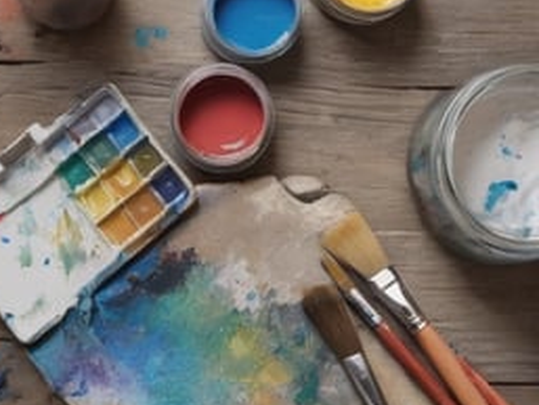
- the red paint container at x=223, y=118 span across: 53 millimeters
